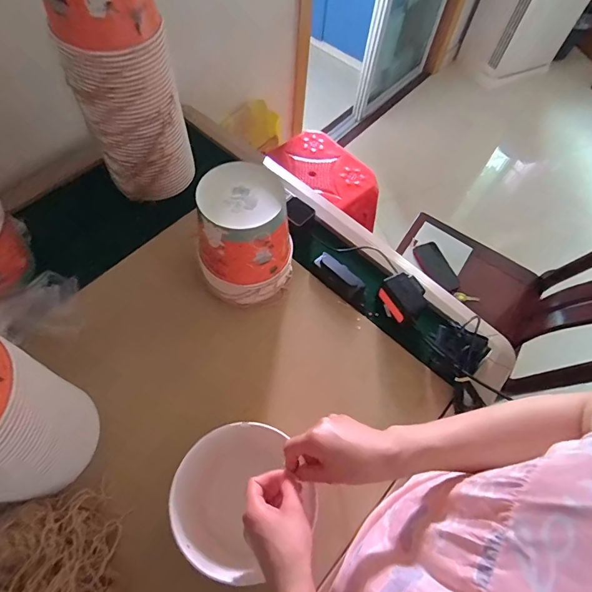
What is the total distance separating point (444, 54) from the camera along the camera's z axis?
2.342 m

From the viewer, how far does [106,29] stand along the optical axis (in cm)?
53.9

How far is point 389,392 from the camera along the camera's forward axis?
64.3 cm

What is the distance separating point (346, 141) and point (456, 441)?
73.98 inches

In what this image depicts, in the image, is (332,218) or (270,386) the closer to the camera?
(270,386)

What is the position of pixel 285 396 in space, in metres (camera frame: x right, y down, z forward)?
(-0.017, 0.158, 0.625)

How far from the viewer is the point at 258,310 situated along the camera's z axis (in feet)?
2.284

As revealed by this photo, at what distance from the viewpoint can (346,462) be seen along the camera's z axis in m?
0.412

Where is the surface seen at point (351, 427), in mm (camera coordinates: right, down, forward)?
(61, 145, 439)

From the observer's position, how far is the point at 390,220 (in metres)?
1.644

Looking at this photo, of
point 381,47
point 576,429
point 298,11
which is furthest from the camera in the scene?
point 381,47

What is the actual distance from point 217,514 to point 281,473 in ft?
0.420

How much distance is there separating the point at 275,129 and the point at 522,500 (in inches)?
51.23

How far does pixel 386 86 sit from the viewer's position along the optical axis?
2.146 m

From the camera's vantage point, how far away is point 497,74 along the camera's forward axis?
2.301 m

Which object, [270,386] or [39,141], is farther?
[39,141]

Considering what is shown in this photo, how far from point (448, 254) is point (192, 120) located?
2.612ft

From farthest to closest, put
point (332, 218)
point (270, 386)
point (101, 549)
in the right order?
point (332, 218)
point (270, 386)
point (101, 549)

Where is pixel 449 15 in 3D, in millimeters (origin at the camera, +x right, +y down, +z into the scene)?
(863, -1571, 2232)

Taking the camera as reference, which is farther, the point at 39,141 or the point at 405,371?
the point at 39,141

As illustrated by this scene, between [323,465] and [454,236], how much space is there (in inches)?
38.52

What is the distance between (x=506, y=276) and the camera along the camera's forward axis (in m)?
1.168

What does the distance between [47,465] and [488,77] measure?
111.43 inches
